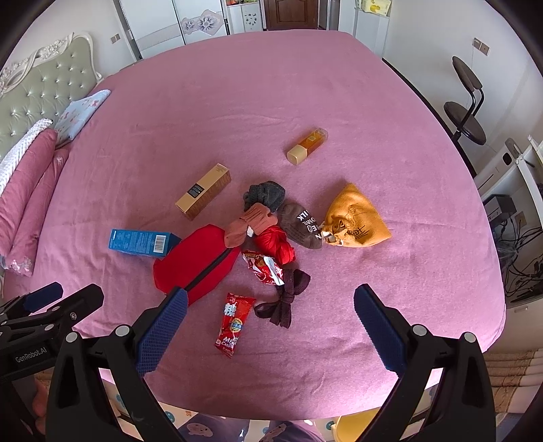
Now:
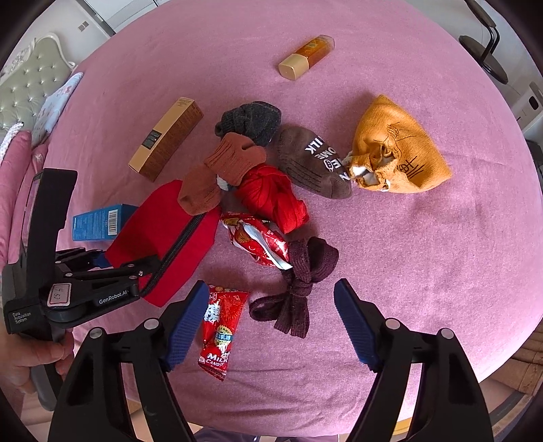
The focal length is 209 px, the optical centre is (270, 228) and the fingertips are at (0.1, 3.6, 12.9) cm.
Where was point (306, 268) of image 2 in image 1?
[292, 285]
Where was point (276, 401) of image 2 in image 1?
[265, 377]
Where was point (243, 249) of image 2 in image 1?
[256, 272]
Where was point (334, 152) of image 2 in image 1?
[314, 221]
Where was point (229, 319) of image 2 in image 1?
[242, 314]
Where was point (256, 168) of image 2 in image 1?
[270, 226]
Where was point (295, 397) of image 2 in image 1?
[279, 374]
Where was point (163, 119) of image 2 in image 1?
[205, 177]
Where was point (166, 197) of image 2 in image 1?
[206, 234]
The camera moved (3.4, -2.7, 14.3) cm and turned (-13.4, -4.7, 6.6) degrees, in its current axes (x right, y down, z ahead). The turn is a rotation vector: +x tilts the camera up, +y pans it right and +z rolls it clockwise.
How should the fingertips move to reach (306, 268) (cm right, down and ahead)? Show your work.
Match in image 1: (292, 285)
Lens distortion: too large to triangulate
Estimated depth ≈ 17.9 cm
Right of the camera = (x - centre x) · depth / focal length = (306 - 270) · 17.9 / 209 = 3.1 cm
Down from the camera = (y - centre y) · depth / focal length = (268 - 228) · 17.9 / 209 = 3.4 cm
Offset = (right, down, depth) - fingertips = (3.1, 3.4, 17.9) - (0.1, 3.6, 12.9) = (3.0, -0.2, 5.0) cm
If I closed now, would that point be between the fingertips? no
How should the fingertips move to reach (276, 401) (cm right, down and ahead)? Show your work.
Match in image 1: (265, 377)
Lens distortion: too large to triangulate
Estimated depth ≈ 17.5 cm
Right of the camera ≈ 0.6 cm
Down from the camera ≈ 19.4 cm
Offset = (right, down, depth) - fingertips = (0.6, 19.4, 17.5) - (0.1, 3.6, 12.9) = (0.5, 15.8, 4.6) cm
If I closed now, would that point be between the fingertips? no
